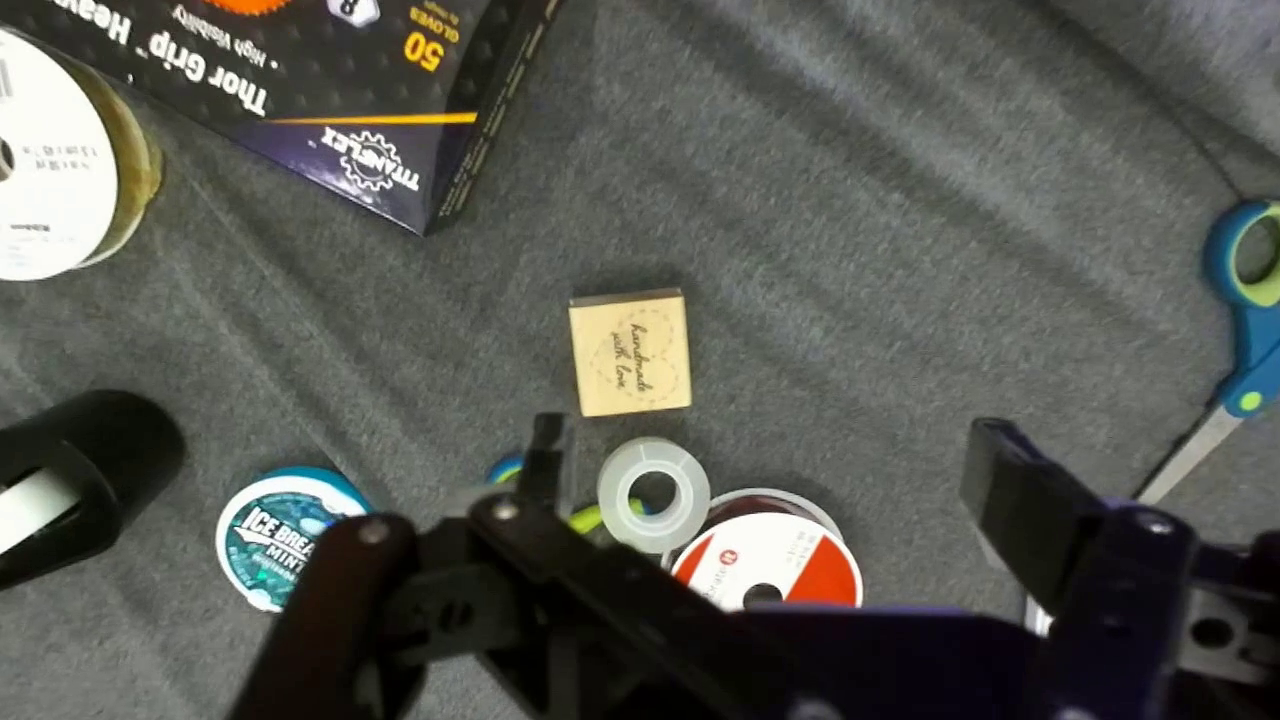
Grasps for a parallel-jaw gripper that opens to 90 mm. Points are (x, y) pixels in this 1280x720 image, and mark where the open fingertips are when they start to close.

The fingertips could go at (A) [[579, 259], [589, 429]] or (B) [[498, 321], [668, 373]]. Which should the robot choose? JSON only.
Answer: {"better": "A", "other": "finger_hits_object"}

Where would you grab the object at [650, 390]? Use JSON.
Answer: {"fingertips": [[553, 352], [707, 336]]}

